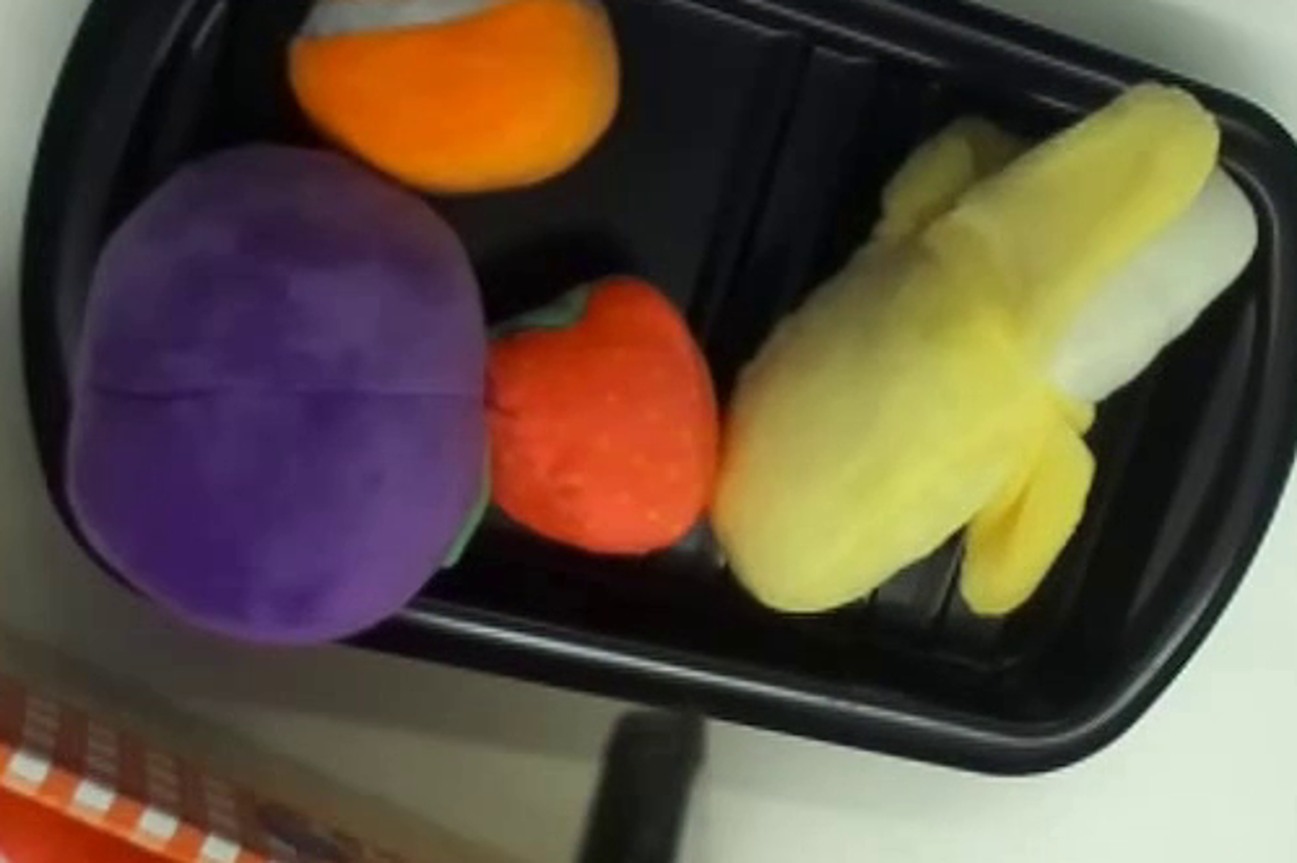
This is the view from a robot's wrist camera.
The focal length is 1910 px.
Which side of the red strawberry plush near (x=599, y=378) needs a block so the purple plush near (x=276, y=463) can't slide sideways into it, left or right, from the camera's view?
Answer:
Left
From the camera's view, which side of the purple plush near (x=276, y=463) should I push, left or right, to slide it toward the red strawberry plush near (x=599, y=378)?
Answer:
Left
